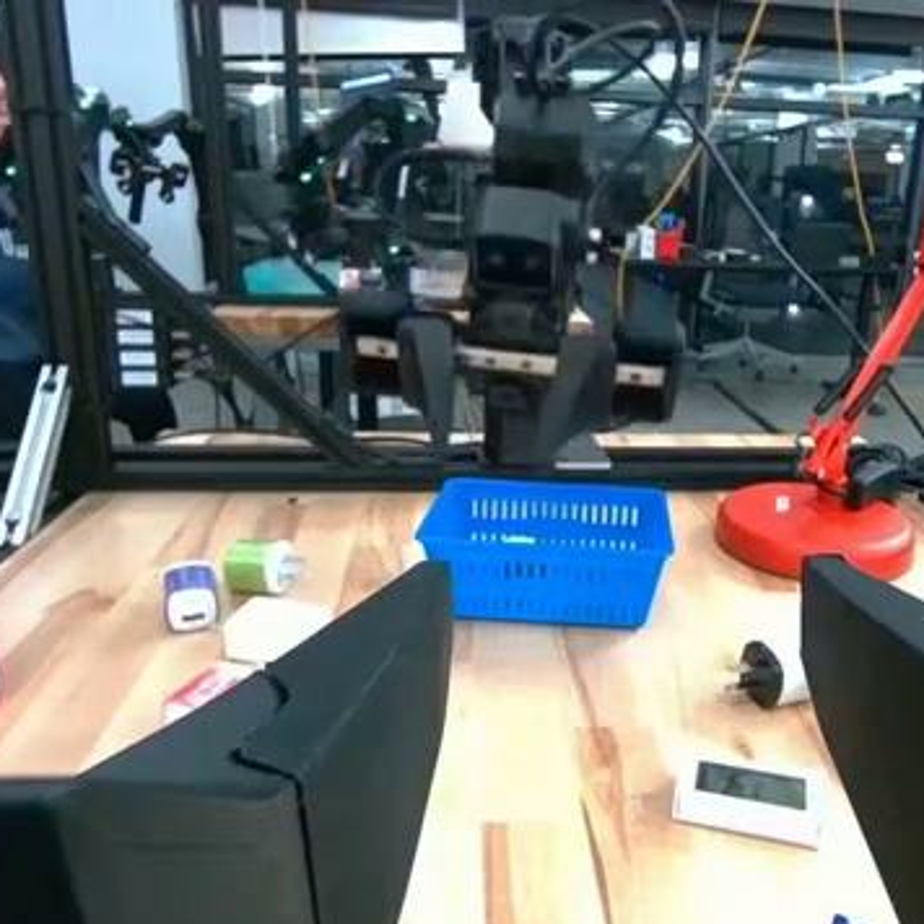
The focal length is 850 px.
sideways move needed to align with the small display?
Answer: right 6 cm
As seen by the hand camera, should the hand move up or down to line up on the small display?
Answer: down
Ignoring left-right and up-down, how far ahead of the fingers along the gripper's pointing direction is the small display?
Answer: about 20 cm
